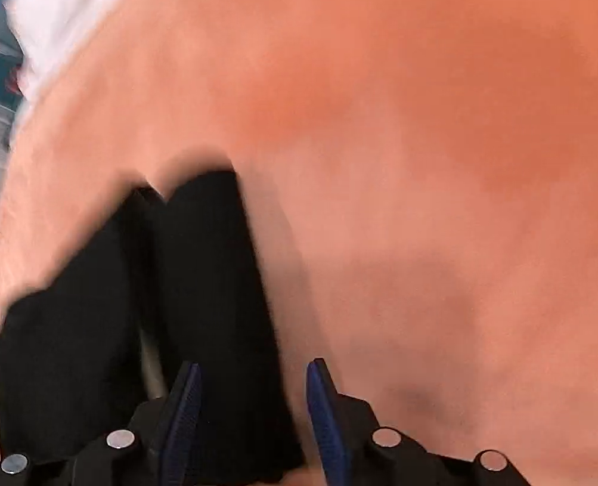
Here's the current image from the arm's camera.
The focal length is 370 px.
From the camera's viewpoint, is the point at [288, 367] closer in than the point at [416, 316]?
nope
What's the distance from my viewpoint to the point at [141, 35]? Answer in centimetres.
44.1
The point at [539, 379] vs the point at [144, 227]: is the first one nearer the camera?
yep
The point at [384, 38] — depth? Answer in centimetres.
19.4
